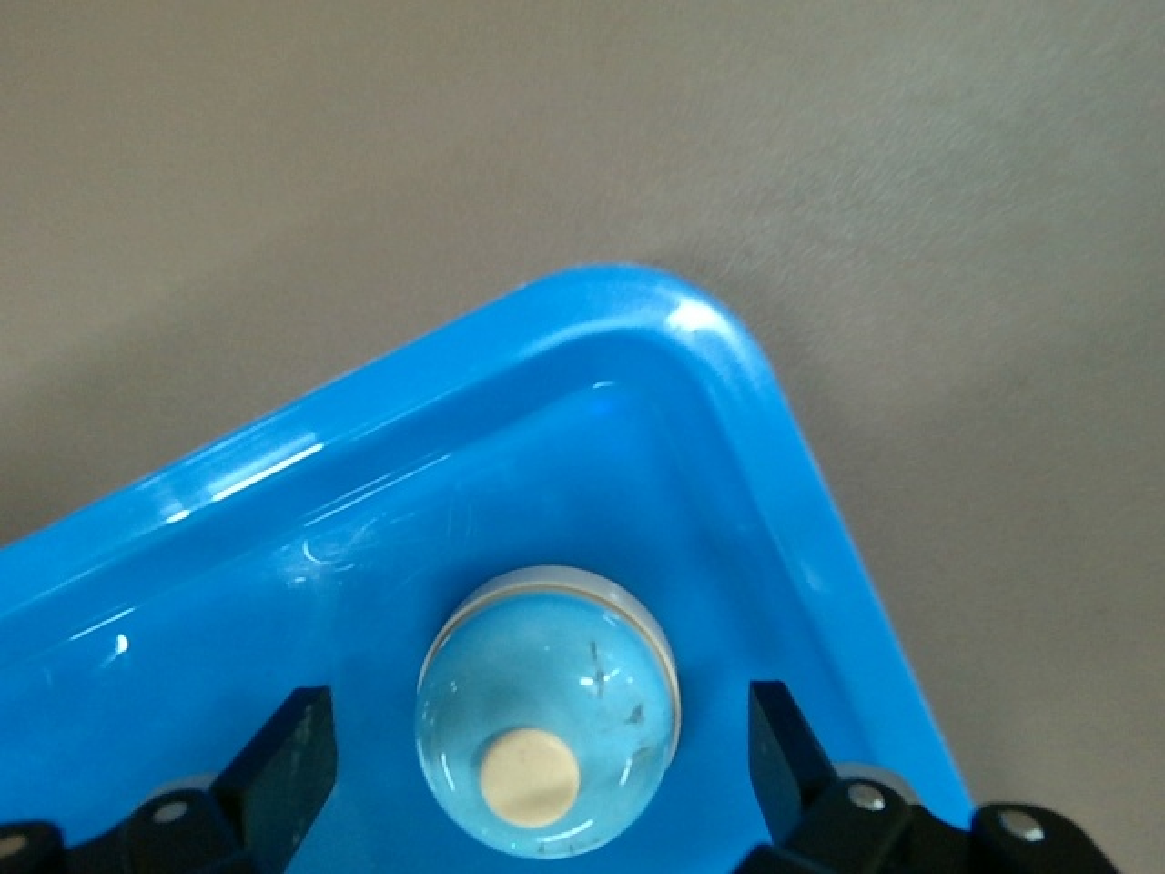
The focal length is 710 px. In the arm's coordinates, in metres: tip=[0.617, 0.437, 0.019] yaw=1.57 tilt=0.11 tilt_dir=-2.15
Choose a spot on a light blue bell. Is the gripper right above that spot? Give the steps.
Light blue bell: at (548, 707)
Spot straight below the gripper: (540, 696)
Gap right in the picture ≈ 0.004 m
Gap up in the picture ≈ 0.004 m
Picture right, in the arm's axes = (cos(yaw), sin(yaw)) = (cos(1.57), sin(1.57)) = (0.001, 1.000)
Picture up, in the arm's axes = (-sin(yaw), cos(yaw)) = (-1.000, 0.001)
Move = gap right × picture right + gap up × picture up = 0.004 × (0.001, 1.000) + 0.004 × (-1.000, 0.001) = (-0.004, 0.004) m
Target = tip + move = (0.617, 0.437) + (-0.004, 0.004) = (0.613, 0.441) m
Distance to move = √((-0.004)² + 0.004²) = 0.006 m
Lined up (within 0.02 m)? 0.006 < 0.02, so yes
